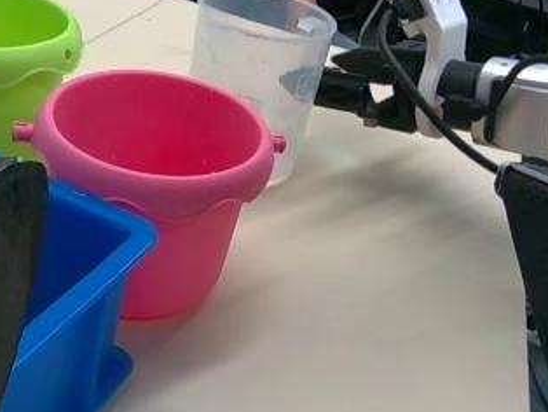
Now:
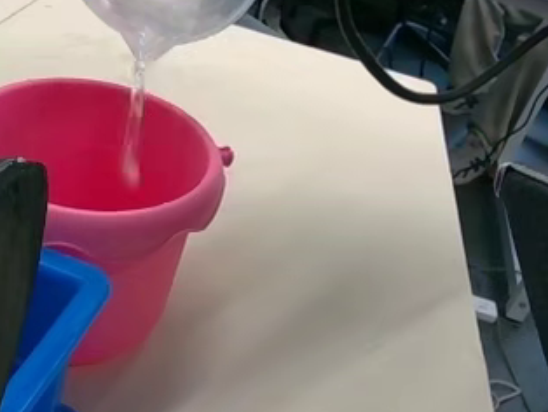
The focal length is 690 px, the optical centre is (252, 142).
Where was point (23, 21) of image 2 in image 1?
[126, 32]
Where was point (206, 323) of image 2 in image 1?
[258, 298]
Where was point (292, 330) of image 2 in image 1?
[339, 312]
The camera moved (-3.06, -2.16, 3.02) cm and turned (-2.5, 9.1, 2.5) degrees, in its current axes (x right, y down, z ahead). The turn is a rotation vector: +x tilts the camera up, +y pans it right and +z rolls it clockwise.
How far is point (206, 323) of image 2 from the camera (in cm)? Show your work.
In image 1: (258, 298)
Lens distortion: small
Corrected for the turn = (258, 298) rotated by (2.5, -9.1, -2.5) degrees = (154, 270)
Parallax in y = 270 − 323 = -53 px
Pixels from centre = 270 − 142 = 128 px
Depth = (focal length × move down − pixels from centre × move ahead) / parallax = (690 × (-2.16) − 128 × 3.02) / (-53) = (-1490.4 − 386.56) / (-53) = -1876.96 / (-53) = 35.4 cm
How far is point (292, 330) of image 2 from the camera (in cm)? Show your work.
In image 1: (339, 312)
Lens distortion: small
Corrected for the turn = (339, 312) rotated by (2.5, -9.1, -2.5) degrees = (235, 278)
Parallax in x = 235 − 292 = -57 px
Pixels from centre = 235 − 252 = -17 px
Depth = (focal length × move right − pixels from centre × move ahead) / parallax = (690 × (-3.06) − (-17) × 3.02) / (-57) = (-2111.4 − (-51.34)) / (-57) = -2060.06 / (-57) = 36.1 cm
